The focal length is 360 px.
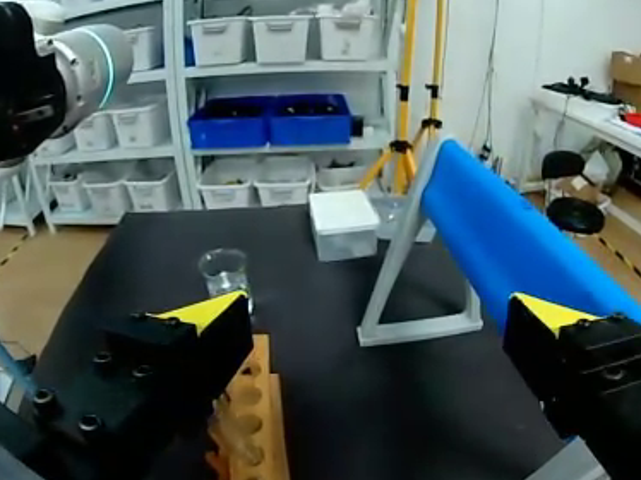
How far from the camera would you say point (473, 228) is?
0.786ft

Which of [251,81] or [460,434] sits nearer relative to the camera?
[460,434]

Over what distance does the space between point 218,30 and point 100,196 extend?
1.237m

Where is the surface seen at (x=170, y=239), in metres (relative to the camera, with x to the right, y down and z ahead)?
(-0.296, 0.009, 0.674)

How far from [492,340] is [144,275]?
1.802 feet

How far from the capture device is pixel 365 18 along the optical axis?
1.437m

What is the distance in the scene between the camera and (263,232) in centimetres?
69.4

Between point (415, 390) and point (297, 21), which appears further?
point (297, 21)

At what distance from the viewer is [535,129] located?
2242mm

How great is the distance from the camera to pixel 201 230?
70.4cm

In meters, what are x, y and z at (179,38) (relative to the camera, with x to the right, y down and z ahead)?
(-0.751, -0.948, 1.507)

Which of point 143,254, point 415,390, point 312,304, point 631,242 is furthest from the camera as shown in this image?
point 631,242

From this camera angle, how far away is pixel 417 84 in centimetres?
216.0

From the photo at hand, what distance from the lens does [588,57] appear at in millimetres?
2107

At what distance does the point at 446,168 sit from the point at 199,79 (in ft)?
7.120

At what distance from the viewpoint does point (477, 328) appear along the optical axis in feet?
1.461

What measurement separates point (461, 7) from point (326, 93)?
1.113 meters

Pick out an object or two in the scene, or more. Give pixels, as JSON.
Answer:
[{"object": "clear beaker", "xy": [223, 268]}]
